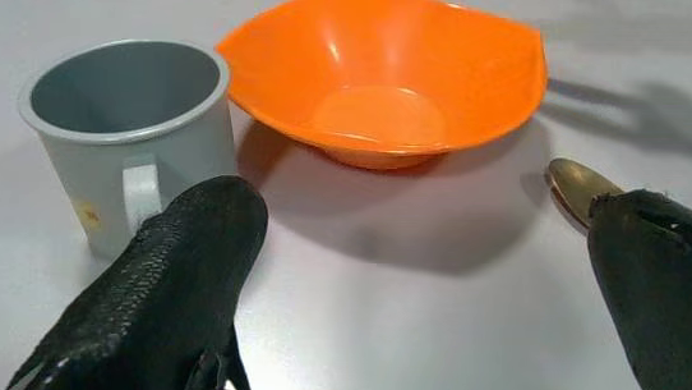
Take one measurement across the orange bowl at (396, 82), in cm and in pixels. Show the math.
True size ≈ 18.0 cm
Endpoints: (220, 43), (533, 113)
Size in pixels = √((533 − 220)² + (113 − 43)²) = 321 px
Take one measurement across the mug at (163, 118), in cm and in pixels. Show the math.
True size ≈ 7.8 cm
Endpoints: (58, 174), (227, 85)
Size in pixels = √((227 − 58)² + (174 − 85)²) = 191 px
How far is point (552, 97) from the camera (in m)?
0.381
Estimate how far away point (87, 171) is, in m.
0.205
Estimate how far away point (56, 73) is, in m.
0.229
